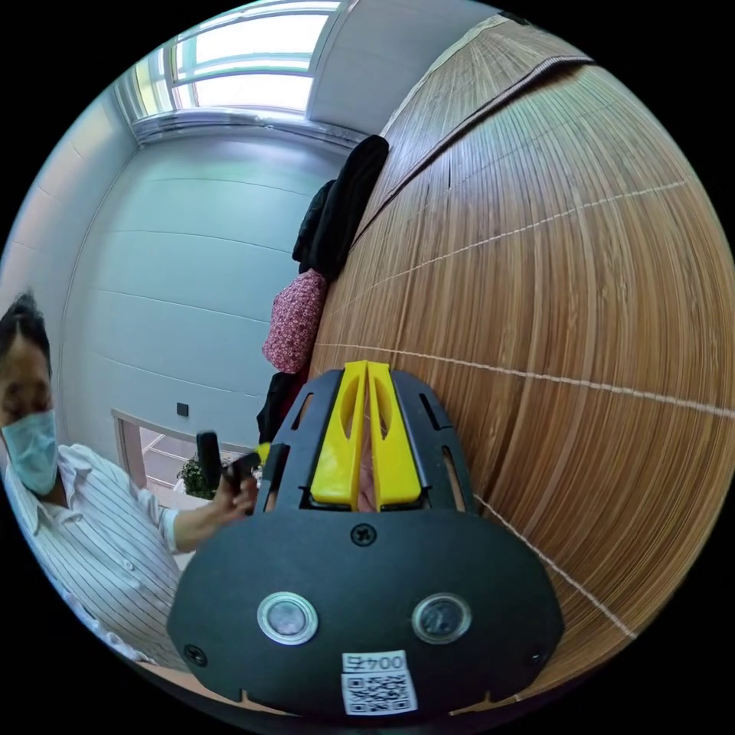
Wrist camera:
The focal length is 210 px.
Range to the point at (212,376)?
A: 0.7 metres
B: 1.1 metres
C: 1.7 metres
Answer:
C
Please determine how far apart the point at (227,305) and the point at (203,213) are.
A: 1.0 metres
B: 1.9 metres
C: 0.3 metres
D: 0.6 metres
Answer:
A
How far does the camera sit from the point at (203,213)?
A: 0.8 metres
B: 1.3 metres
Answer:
B
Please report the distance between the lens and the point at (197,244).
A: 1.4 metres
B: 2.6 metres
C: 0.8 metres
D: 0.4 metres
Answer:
A
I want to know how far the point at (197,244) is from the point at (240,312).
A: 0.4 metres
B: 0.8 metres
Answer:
B
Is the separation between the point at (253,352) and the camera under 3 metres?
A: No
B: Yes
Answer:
B
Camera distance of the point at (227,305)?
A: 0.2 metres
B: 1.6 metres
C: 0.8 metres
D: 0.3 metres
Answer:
B
